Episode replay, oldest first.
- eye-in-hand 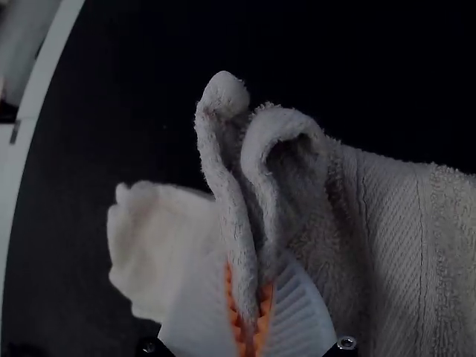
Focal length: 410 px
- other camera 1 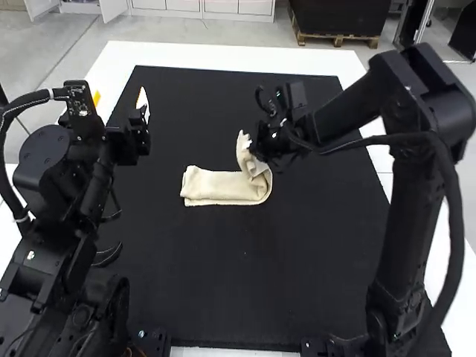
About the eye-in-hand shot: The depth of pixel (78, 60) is 463 millimeters.
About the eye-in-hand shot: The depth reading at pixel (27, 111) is 614 millimeters.
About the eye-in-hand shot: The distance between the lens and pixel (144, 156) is 319 millimeters.
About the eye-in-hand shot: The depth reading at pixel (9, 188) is 590 millimeters.
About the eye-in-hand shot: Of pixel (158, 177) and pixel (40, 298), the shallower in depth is pixel (158, 177).
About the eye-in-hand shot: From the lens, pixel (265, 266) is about 128 millimeters away.
